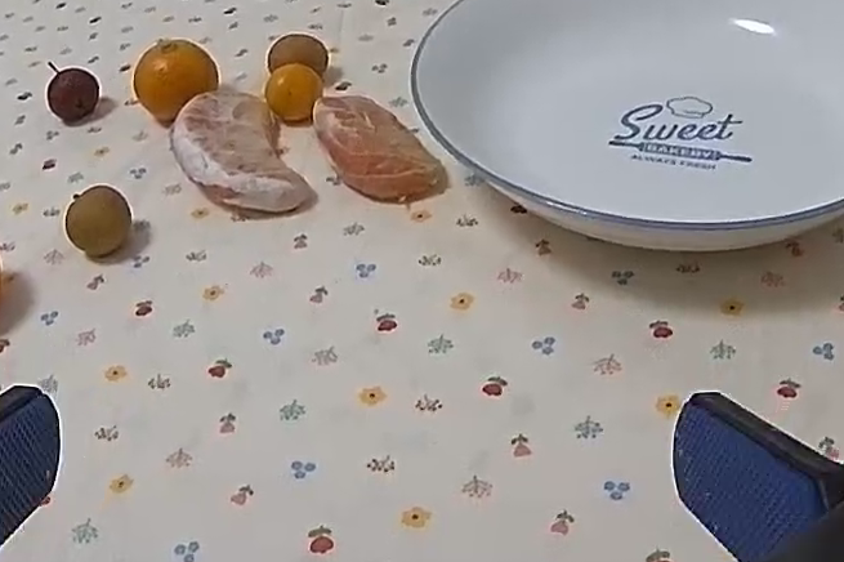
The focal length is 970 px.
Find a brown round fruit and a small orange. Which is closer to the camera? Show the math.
Brown round fruit: at (101, 219), depth ≈ 36.1 cm
Small orange: at (173, 68), depth ≈ 43.0 cm
Comparison: 36.1 < 43.0
Closer: brown round fruit
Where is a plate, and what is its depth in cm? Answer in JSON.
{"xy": [680, 98], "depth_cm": 38.7}
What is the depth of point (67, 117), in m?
0.460
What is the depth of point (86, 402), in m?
0.305
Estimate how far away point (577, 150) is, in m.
0.369
